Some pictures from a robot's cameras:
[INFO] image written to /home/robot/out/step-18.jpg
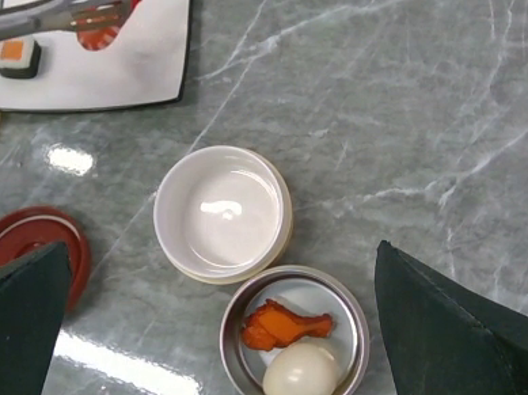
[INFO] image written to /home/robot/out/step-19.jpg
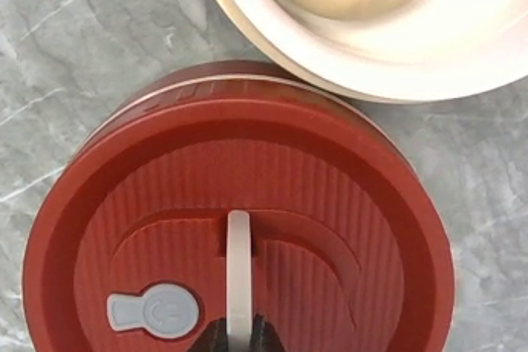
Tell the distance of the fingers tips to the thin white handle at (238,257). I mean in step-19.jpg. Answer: Distance from the fingertips to the thin white handle at (238,257): 0.8 inches.
